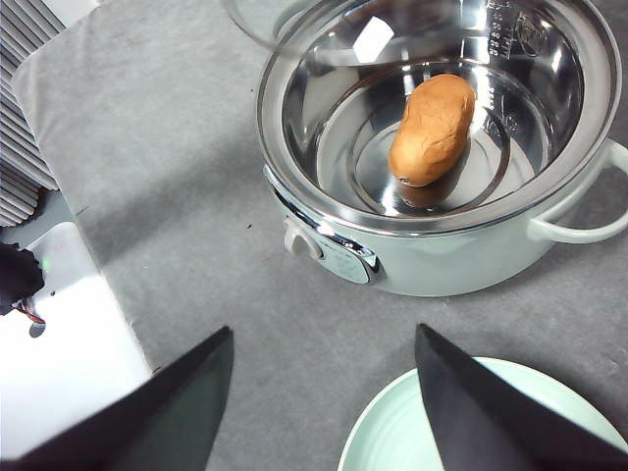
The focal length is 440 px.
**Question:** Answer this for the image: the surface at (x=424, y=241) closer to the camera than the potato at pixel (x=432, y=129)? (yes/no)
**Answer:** Yes

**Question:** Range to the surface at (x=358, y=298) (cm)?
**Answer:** Looking through the camera, the surface at (x=358, y=298) is about 38.9 centimetres away.

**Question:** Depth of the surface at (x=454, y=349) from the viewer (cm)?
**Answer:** From where the picture was taken, the surface at (x=454, y=349) is about 10.9 centimetres away.

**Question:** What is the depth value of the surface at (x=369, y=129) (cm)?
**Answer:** The z-distance from the camera to the surface at (x=369, y=129) is 41.4 centimetres.

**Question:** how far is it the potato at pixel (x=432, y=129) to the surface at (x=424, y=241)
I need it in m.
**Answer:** A straight line from the potato at pixel (x=432, y=129) to the surface at (x=424, y=241) would be 0.104 metres long.

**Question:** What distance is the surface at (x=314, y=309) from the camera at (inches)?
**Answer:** Looking through the camera, the surface at (x=314, y=309) is about 15.5 inches away.

